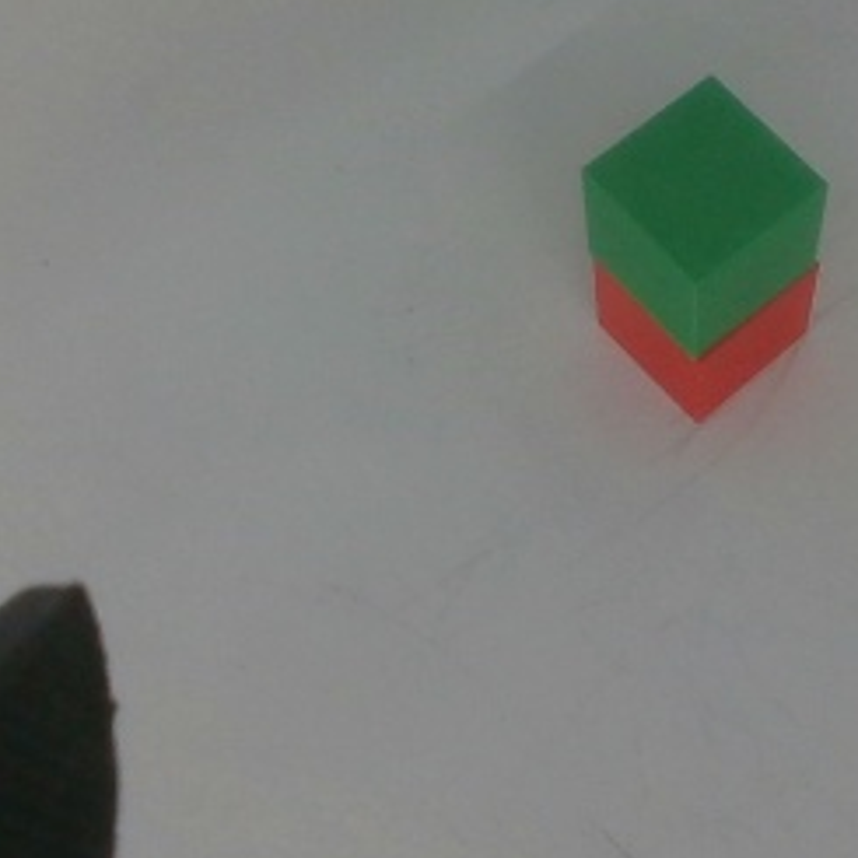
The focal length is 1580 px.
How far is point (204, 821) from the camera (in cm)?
47.0
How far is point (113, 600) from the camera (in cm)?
50.5
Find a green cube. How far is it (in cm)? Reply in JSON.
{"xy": [705, 197], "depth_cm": 42.7}
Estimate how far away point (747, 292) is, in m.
0.444
